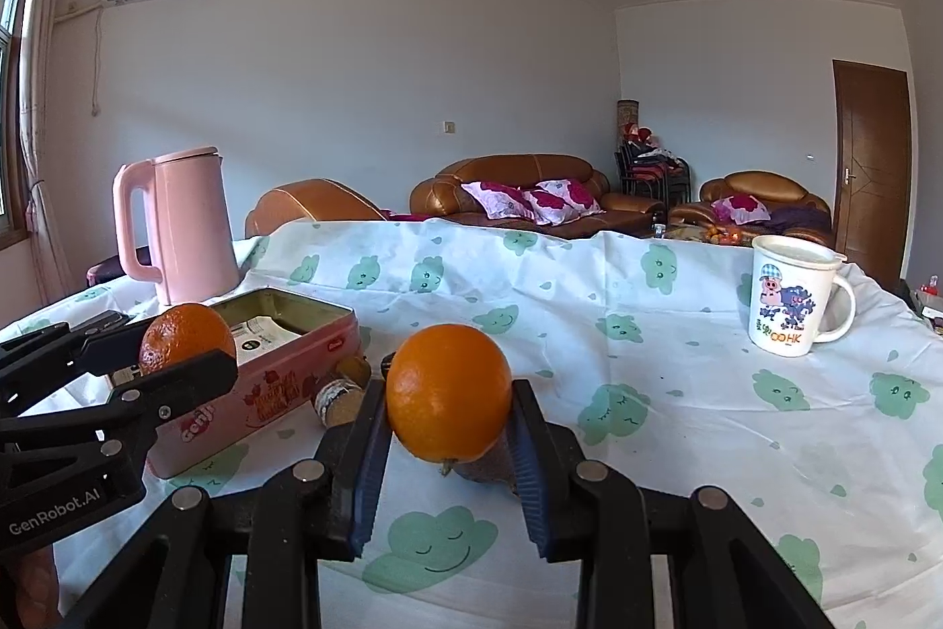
**How wide should I open the fingers to get around the small orange @ column 449, row 379? A rough figure will do.**
3 cm

**Depth reading at the white mug @ column 794, row 278? A rough figure will do.**
27 cm

**distance camera the pink tin @ column 281, row 379
A rough figure will do.**
27 cm

**The pink kettle @ column 188, row 227 and the small orange @ column 449, row 379: which one is nearer to the camera?**
The small orange

